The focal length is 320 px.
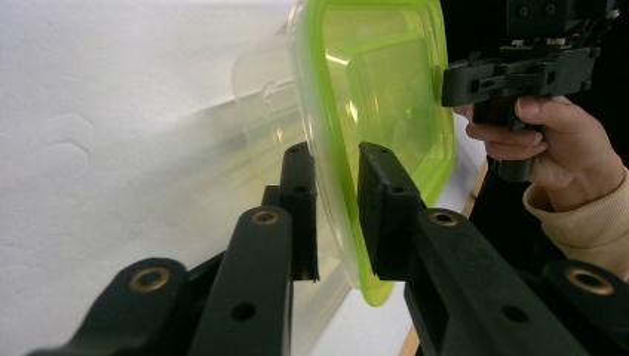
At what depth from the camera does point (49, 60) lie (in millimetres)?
107

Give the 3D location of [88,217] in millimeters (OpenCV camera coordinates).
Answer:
(-70, 12, 99)

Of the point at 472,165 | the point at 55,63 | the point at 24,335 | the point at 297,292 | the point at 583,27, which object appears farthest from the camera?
the point at 472,165

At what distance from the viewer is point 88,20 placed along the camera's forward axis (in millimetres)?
121

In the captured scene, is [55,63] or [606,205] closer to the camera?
[55,63]

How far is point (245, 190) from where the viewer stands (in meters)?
0.145

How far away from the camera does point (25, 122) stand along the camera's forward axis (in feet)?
0.317

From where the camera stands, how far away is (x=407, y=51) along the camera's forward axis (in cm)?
19.0

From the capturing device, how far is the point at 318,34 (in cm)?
9.9

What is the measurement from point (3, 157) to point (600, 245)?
405 mm

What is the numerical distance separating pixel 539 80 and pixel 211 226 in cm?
21.5

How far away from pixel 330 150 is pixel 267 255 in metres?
0.051

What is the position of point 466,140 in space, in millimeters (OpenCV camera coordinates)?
(198, -50, 419)

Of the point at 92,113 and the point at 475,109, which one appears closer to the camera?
the point at 92,113

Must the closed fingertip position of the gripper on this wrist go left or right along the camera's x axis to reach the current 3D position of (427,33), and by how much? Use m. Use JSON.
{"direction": "right", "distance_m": 0.066}

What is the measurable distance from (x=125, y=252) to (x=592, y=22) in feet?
1.004

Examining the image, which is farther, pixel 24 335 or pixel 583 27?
pixel 583 27

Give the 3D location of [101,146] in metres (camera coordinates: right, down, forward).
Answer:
(-0.073, -0.011, 0.109)

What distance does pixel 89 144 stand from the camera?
4.20 inches

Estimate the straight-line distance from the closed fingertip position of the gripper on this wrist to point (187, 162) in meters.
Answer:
0.060

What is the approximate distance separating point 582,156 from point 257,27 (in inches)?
10.72

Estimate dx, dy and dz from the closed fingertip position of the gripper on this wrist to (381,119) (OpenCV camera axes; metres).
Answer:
(0.034, -0.030, 0.079)

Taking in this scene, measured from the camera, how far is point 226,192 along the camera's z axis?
0.137m

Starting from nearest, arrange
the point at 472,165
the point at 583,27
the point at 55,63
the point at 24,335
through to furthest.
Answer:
the point at 24,335
the point at 55,63
the point at 583,27
the point at 472,165

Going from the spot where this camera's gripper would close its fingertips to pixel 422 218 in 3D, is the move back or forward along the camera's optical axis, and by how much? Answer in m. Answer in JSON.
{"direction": "back", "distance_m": 0.033}

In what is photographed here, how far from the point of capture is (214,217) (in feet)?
0.425

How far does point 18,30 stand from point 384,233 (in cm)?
13.2
